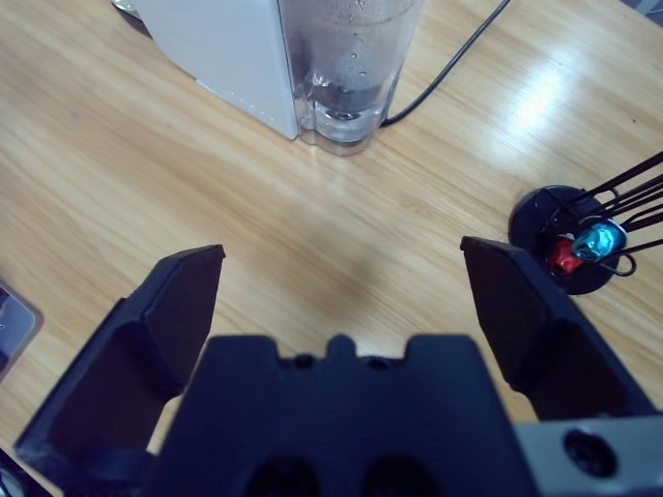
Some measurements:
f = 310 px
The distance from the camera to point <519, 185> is 31.9 centimetres.
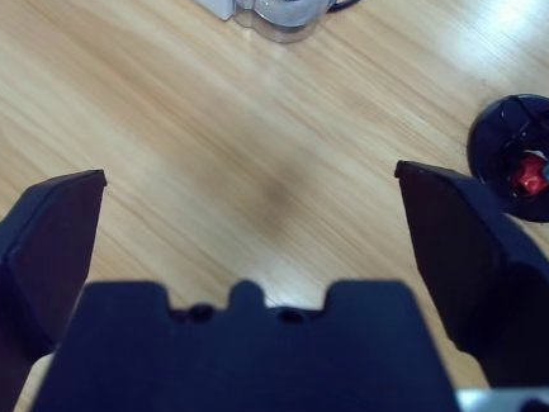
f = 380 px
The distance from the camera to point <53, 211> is 8.9 centimetres.
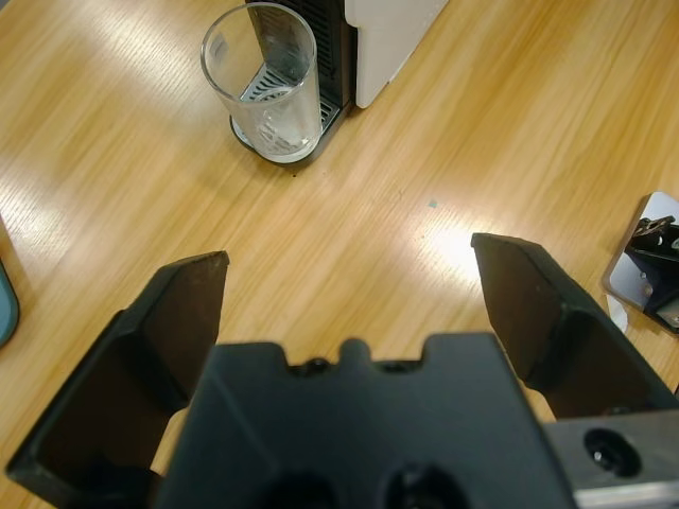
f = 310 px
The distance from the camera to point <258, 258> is 29.0 centimetres.
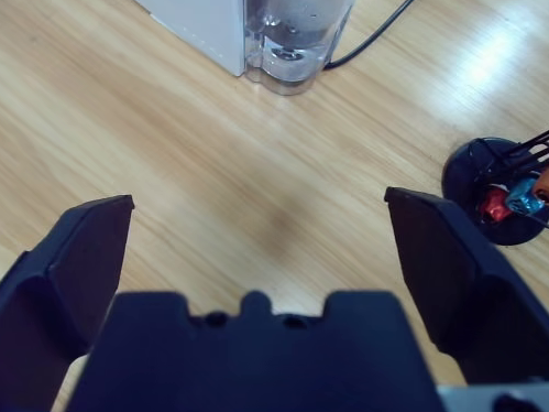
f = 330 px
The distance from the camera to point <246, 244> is 31.3 centimetres.
